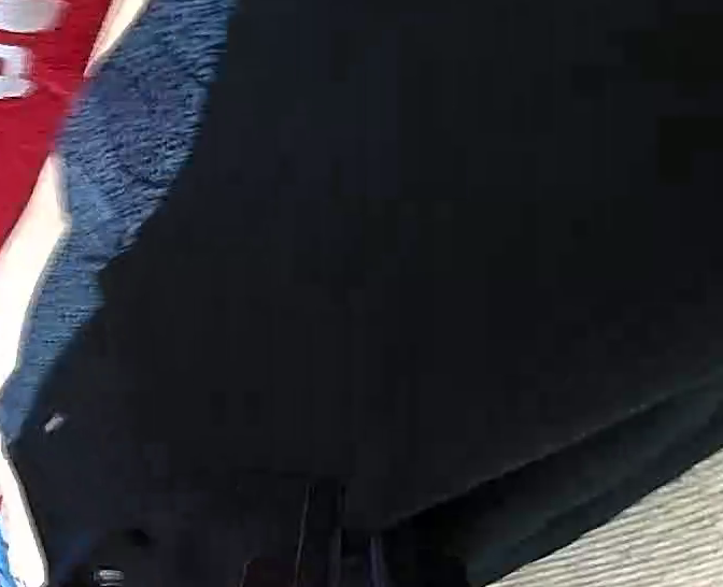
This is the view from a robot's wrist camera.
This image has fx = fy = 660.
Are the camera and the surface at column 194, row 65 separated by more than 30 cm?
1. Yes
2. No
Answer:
2. No
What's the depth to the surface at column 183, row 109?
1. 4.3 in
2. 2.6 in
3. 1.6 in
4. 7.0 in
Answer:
4. 7.0 in
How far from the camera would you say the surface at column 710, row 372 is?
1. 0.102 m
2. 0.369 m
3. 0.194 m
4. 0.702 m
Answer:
1. 0.102 m
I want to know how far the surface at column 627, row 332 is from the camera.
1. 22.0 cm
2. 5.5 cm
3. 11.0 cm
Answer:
3. 11.0 cm
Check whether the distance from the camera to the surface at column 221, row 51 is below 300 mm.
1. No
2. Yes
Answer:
2. Yes
